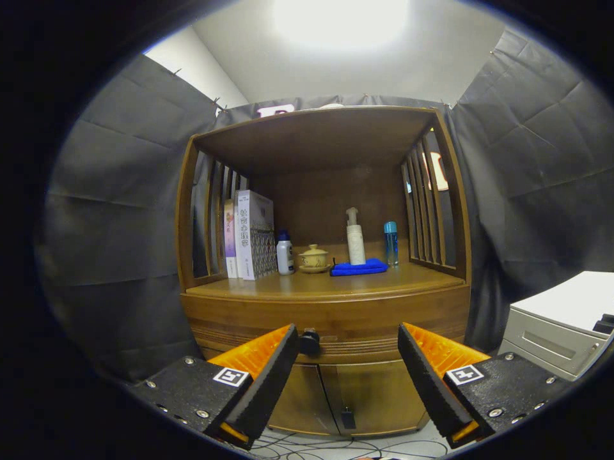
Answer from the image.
Quick check: how far is the wooden cabinet at (324, 357) from the small pot at (314, 259)?
A: 75 mm
B: 294 mm
C: 149 mm
D: 38 mm
B
Let me know the depth of the wooden cabinet at (324, 357).
A: 537 mm
B: 290 mm
B
distance from camera to the blue cloth at (359, 268)?
A: 469 mm
B: 316 mm
C: 696 mm
A
I need to know if the small pot at (314, 259) is closer than 200 mm to the camera.
A: No
B: Yes
A
